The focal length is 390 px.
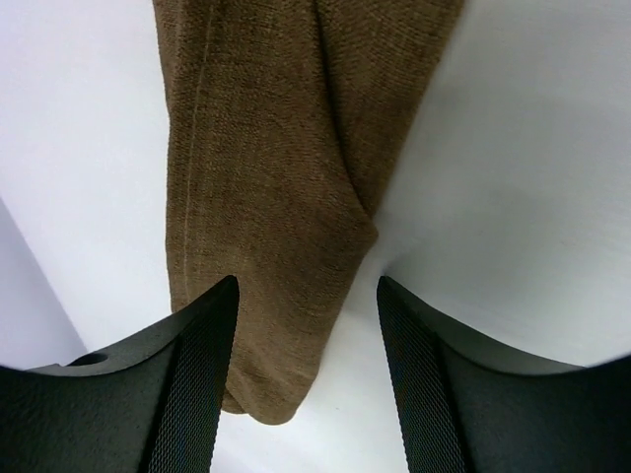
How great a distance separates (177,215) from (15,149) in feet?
0.708

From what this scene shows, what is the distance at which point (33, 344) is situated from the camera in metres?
0.494

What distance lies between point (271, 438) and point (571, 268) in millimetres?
267

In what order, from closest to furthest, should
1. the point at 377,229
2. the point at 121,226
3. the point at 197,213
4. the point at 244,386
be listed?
the point at 377,229
the point at 197,213
the point at 244,386
the point at 121,226

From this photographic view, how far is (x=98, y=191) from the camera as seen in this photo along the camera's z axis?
24.0 cm

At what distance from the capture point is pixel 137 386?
0.210 ft

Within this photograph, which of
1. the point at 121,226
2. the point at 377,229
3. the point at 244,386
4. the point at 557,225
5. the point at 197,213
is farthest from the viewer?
the point at 121,226

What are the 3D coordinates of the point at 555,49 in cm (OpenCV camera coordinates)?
(5.0, -4.0, 8.1)

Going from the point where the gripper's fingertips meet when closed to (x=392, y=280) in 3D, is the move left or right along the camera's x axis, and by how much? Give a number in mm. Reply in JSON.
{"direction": "right", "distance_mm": 31}

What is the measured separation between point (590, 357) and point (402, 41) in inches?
4.11

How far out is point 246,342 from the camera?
190 millimetres

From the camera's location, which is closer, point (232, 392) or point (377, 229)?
point (377, 229)

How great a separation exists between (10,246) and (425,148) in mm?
480

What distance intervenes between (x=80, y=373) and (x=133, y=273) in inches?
9.56

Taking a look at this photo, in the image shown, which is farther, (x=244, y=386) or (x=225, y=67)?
(x=244, y=386)

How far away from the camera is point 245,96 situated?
0.398 feet

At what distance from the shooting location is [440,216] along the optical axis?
11.7 cm

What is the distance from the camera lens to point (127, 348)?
81mm

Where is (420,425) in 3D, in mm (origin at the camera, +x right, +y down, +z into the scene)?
(26, 47, 96)

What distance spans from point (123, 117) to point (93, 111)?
0.085 ft

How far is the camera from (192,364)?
0.092 metres

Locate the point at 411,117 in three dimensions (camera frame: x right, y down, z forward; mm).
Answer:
(26, -33, 104)

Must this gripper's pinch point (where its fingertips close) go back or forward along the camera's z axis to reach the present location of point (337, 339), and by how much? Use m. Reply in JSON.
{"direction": "forward", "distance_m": 0.031}

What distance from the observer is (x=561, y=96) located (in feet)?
0.276

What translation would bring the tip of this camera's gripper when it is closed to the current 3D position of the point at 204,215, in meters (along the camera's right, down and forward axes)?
(-0.041, -0.028, 0.005)

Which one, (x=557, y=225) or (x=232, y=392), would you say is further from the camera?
(x=232, y=392)

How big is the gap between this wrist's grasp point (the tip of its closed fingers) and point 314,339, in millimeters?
31
